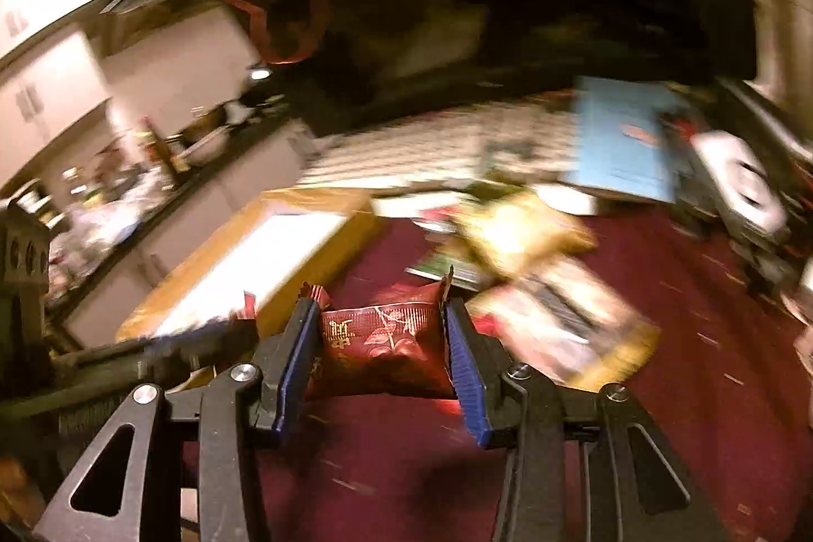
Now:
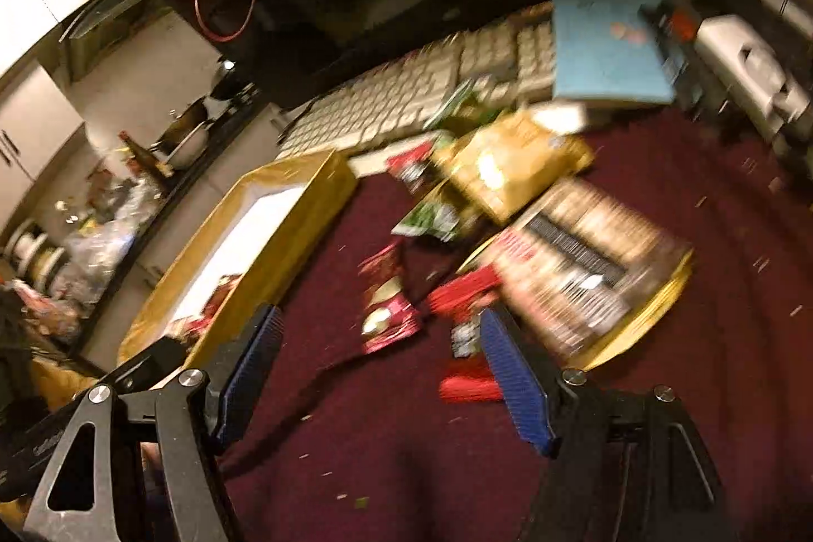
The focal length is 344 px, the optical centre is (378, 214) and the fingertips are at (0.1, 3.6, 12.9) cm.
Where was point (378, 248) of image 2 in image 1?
[395, 283]
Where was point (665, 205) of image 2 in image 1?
[642, 289]
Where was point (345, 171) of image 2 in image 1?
[369, 209]
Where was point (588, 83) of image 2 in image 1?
[595, 174]
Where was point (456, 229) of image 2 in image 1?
[468, 280]
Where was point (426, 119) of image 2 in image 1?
[448, 179]
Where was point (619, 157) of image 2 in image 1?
[610, 242]
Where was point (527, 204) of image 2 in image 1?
[528, 269]
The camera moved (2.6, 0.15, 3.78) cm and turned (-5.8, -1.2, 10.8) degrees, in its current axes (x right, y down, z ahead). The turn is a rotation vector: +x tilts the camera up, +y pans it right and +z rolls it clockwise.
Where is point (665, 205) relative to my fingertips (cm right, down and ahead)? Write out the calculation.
Match in image 1: (642, 289)
Lens distortion: too large to triangulate
Depth ~ 13.0 cm
Right of the camera ~ 14.6 cm
Down from the camera ~ -0.5 cm
From the fingertips = (right, down, depth) - fingertips = (14.6, -0.5, 13.0) - (0.1, 3.6, 12.9) = (14.5, -4.1, 0.1) cm
Would closing now pinch that exact spot? no
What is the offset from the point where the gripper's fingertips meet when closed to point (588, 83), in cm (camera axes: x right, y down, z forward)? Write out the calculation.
Match in image 1: (595, 174)
Lens distortion: too large to triangulate
Depth ~ 17.8 cm
Right of the camera ~ 13.4 cm
Down from the camera ~ -8.3 cm
From the fingertips = (right, down, depth) - fingertips = (13.4, -8.3, 17.8) - (0.1, 3.6, 12.9) = (13.3, -11.9, 4.9) cm
Would closing now pinch that exact spot? no
